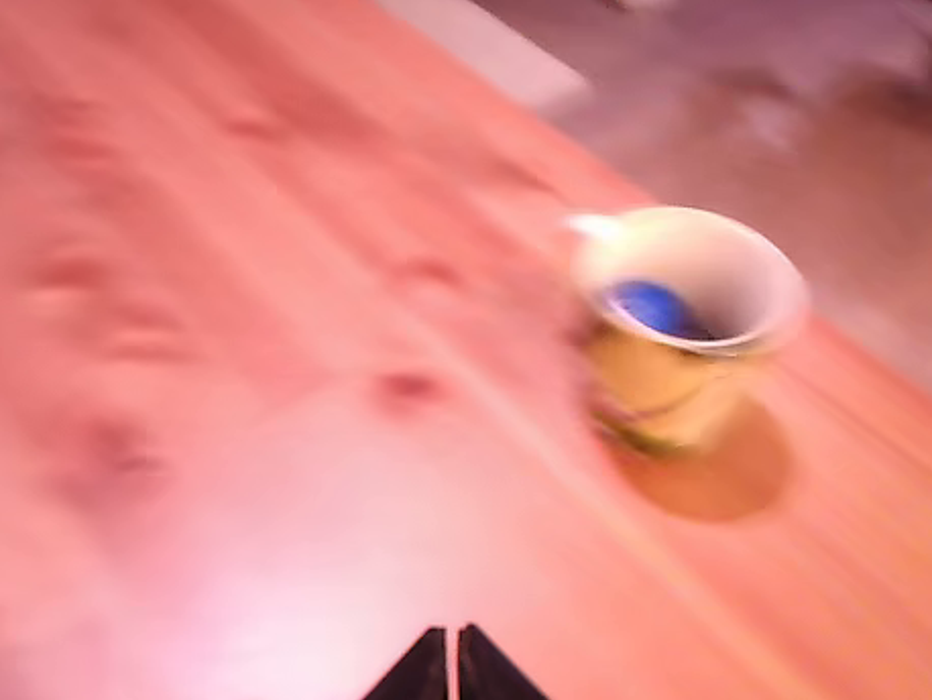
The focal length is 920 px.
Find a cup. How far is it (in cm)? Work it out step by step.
Position in the image: (666, 393)
Edges: (682, 208), (705, 447)
Apparent size = sqrt((705 - 682)^2 + (447 - 208)^2) = 240 px
Actual size: about 10.4 cm
Depth = focal length * actual size / apparent size = 920 * 10.4 / 240 = 39.9 cm
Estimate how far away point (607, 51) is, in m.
1.92
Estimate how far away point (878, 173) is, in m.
1.72
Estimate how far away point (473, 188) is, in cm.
52.0
